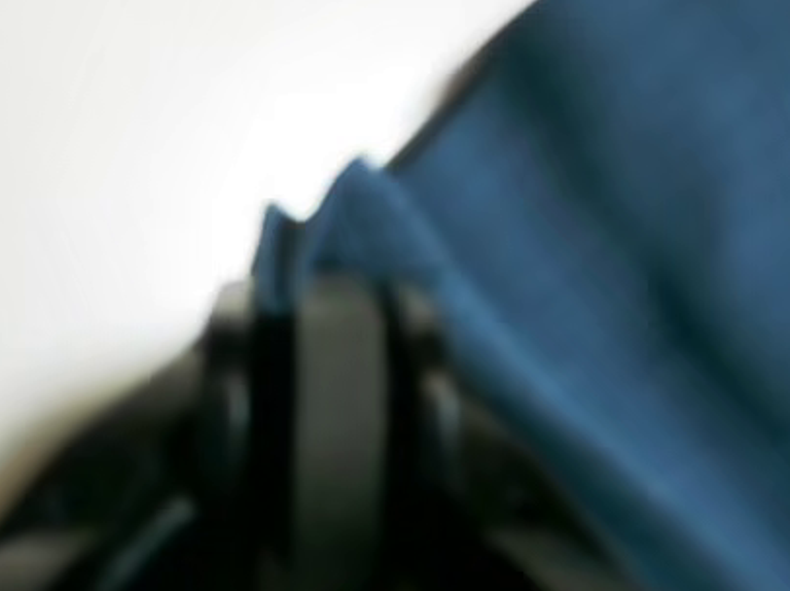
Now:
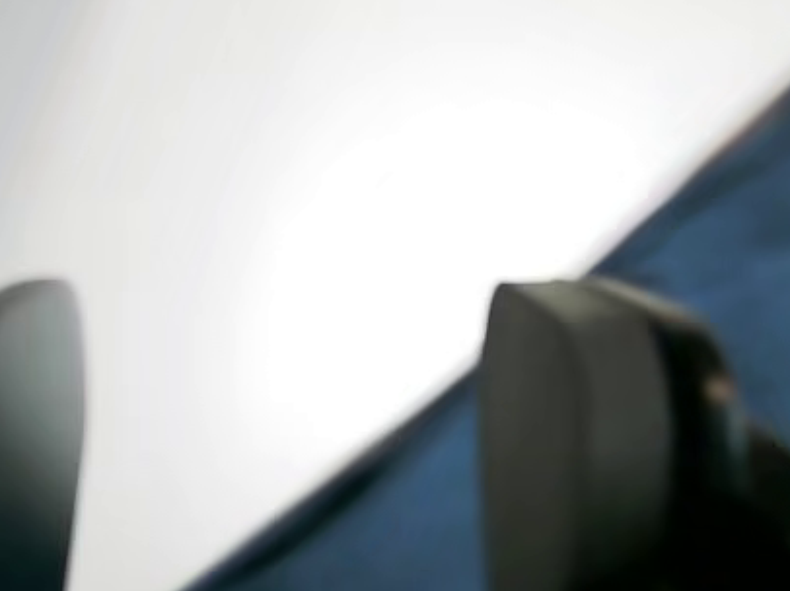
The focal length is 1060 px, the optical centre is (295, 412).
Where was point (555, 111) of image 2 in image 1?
[97, 215]
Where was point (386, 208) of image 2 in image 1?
out of view
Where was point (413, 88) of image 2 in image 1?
out of view
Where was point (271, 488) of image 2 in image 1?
out of view
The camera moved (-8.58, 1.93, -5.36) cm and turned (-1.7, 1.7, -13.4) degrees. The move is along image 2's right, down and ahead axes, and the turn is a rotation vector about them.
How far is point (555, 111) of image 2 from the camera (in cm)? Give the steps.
In image 1: (97, 215)
Lens distortion: small
With the camera's turn undone = (97, 215) rotated by (1.7, -1.7, 13.4) degrees = (119, 137)
Disparity in x = 119 - 555 = -436 px
Pixels from centre = 119 - 295 = -176 px
Depth = (focal length * move right - pixels from centre * move ahead) / disparity = (1060 * (-8.58) - (-176) * (-5.36)) / (-436) = (-9094.8 - 943.36) / (-436) = -10038.16 / (-436) = 23.0 cm
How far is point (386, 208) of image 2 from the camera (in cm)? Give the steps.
In image 1: out of view, so can't triangulate
Depth ~ 21.4 cm
